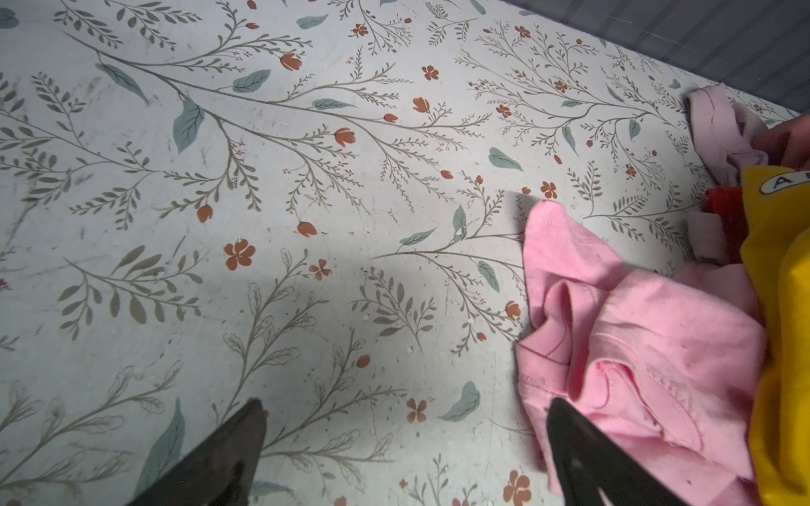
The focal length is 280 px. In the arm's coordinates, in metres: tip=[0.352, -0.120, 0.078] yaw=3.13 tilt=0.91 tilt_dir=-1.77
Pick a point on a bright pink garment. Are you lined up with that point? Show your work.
Bright pink garment: pixel (645, 346)
Where the gripper would land if lowered straight down: (373, 407)
Error right in the image ≈ 0.157 m
Error up in the image ≈ 0.029 m
Image right, in the arm's axes = (cos(yaw), sin(yaw)) = (cos(3.13), sin(3.13)) = (-1.000, 0.012)
Image up, in the arm's axes = (-sin(yaw), cos(yaw)) = (-0.012, -1.000)
Move = error right × image right + error up × image up = 0.157 × (-1.000, 0.012) + 0.029 × (-0.012, -1.000) = (-0.157, -0.027) m
New position = tip + move = (0.352, -0.120) + (-0.157, -0.027) = (0.195, -0.147) m
Length of the move = √((-0.157)² + (-0.027)²) = 0.159 m
Lined up (within 0.02 m)? 0.159 ≥ 0.02, so no
